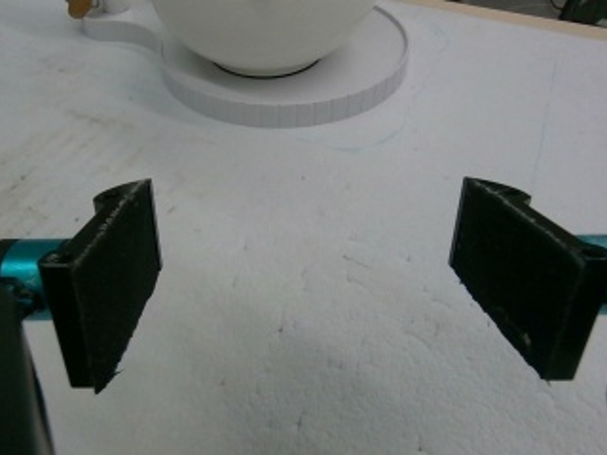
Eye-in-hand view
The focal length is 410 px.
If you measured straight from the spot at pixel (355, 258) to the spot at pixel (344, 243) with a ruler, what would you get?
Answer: 0.4 in
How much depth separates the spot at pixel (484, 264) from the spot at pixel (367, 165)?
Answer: 4.6 in
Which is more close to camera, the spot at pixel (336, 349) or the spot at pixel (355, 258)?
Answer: the spot at pixel (336, 349)
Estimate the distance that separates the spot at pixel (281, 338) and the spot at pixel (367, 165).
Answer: 4.1 in
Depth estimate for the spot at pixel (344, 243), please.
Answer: 7.1 in
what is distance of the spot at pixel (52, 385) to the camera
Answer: 5.3 in
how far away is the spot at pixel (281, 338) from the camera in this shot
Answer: 5.9 in
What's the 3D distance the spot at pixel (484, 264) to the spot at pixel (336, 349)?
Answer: 2.7 in
